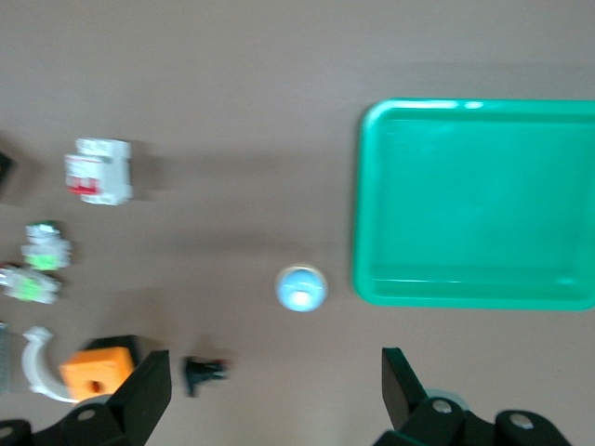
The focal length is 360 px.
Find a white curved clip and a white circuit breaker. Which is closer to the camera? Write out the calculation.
White curved clip: pixel (44, 385), depth ≈ 55.3 cm
White circuit breaker: pixel (98, 172), depth ≈ 41.6 cm
Depths: 41.6 < 55.3
Closer: white circuit breaker
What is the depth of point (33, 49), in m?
0.439
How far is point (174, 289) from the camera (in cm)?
52.1
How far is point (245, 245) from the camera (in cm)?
49.8
